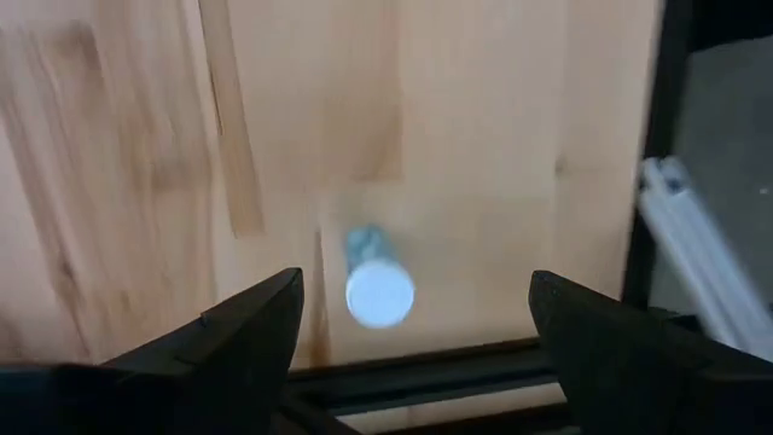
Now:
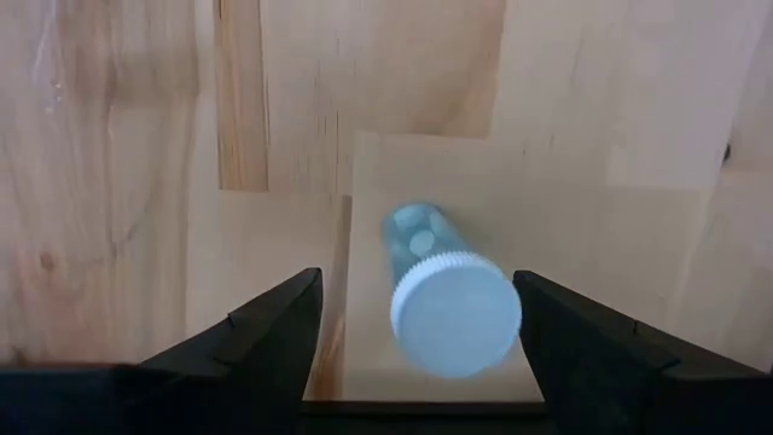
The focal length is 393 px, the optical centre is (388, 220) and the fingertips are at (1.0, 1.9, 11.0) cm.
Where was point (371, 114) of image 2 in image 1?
[323, 174]
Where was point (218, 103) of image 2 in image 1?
[226, 184]
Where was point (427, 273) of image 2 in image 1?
[360, 274]
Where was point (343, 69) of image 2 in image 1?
[302, 150]
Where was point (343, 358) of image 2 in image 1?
[329, 334]
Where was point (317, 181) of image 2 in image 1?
[296, 224]
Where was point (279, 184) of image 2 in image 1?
[272, 229]
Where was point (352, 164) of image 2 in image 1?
[316, 209]
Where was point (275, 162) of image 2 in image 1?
[267, 215]
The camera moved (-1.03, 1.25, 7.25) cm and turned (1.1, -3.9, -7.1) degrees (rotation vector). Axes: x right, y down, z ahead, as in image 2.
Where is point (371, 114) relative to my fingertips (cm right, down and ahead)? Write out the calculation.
Same point in image 1: (323, 174)
Lens distortion: small
Corrected for the turn = (323, 174) rotated by (-1.1, 3.9, 7.1) degrees = (356, 176)
Disparity in y = 176 - 114 = 62 px
Pixels from centre = 176 - 220 = -44 px
Depth = (focal length * move down - pixels from centre * move ahead) / disparity = (393 * 1.25 - (-44) * 7.25) / 62 = (491.25 - (-319)) / 62 = 810.25 / 62 = 13.1 cm
Right of the camera = (x - centre x) * depth / focal length = (371 - 388) * 13.1 / 393 = -0.6 cm
Down from the camera = (y - centre y) * depth / focal length = (114 - 220) * 13.1 / 393 = -3.5 cm
Offset = (right, down, depth) - fingertips = (-0.6, -3.5, 13.1) - (1.0, 1.9, 11.0) = (-1.6, -5.4, 2.1) cm
Between the fingers? no
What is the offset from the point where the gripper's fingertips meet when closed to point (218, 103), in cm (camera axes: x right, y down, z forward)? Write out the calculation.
Same point in image 1: (226, 184)
Lens distortion: small
Corrected for the turn = (226, 184) rotated by (-1.1, 3.9, 7.1) degrees = (262, 175)
Disparity in y = 175 - 103 = 72 px
Pixels from centre = 175 - 220 = -45 px
Depth = (focal length * move down - pixels from centre * move ahead) / disparity = (393 * 1.25 - (-45) * 7.25) / 72 = (491.25 - (-326.25)) / 72 = 817.5 / 72 = 11.4 cm
Right of the camera = (x - centre x) * depth / focal length = (218 - 388) * 11.4 / 393 = -4.9 cm
Down from the camera = (y - centre y) * depth / focal length = (103 - 220) * 11.4 / 393 = -3.4 cm
Offset = (right, down, depth) - fingertips = (-4.9, -3.4, 11.4) - (1.0, 1.9, 11.0) = (-5.9, -5.3, 0.4) cm
Between the fingers? no
